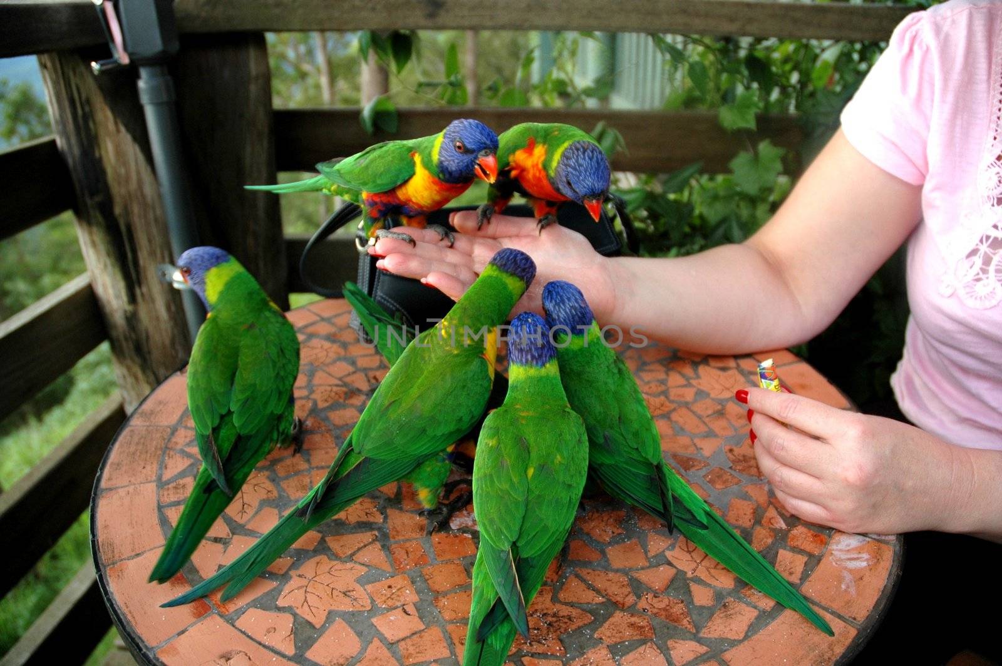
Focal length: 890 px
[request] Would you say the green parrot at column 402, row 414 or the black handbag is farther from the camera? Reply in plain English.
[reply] The farther one is the black handbag.
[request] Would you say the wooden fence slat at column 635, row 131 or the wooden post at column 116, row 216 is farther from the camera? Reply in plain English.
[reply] The farther one is the wooden fence slat.
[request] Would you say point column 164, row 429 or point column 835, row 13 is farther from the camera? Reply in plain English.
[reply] The farther one is point column 835, row 13.
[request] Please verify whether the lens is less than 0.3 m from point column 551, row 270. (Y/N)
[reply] N
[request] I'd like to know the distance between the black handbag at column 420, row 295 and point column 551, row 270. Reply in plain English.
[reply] Somewhere around 0.101 m.
